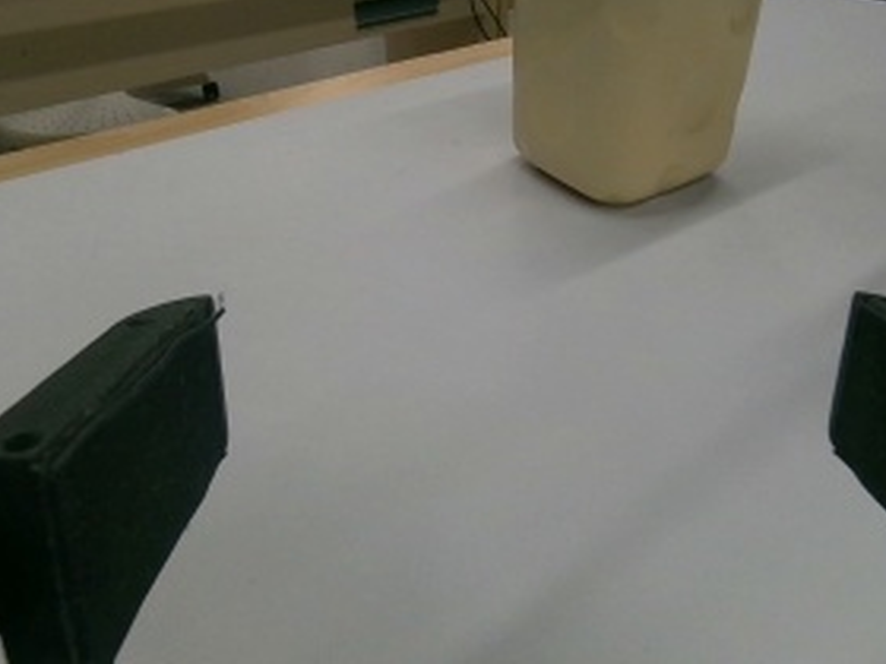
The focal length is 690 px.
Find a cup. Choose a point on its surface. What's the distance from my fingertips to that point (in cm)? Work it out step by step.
Where the fingertips would meet: at (512, 330), depth ≈ 11.4 cm
Cup: at (637, 45), depth ≈ 25.6 cm
Ahead = object depth − fingertip depth = 25.6 − 11.4 = 14.2 cm
Right of the fingertips ≈ 5.9 cm
Down from the fingertips ≈ -9.7 cm
Total distance = √(ahead² + right² + down²) = √(14.2² + 5.9² + (-9.7)²) = 18.2 cm
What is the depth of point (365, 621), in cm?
15.6
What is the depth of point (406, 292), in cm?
25.8
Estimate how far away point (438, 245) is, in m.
0.284
